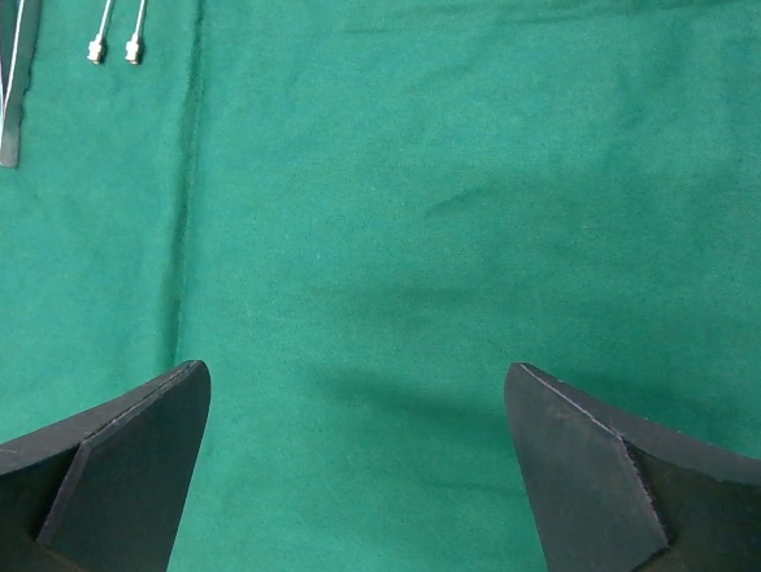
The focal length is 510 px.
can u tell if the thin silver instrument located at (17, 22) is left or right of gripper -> left
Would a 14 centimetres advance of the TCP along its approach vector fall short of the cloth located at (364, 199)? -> nope
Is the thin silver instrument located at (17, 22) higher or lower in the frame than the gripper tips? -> higher
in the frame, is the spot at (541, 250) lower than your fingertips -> nope
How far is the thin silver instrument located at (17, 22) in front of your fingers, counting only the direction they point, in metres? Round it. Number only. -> 0.19
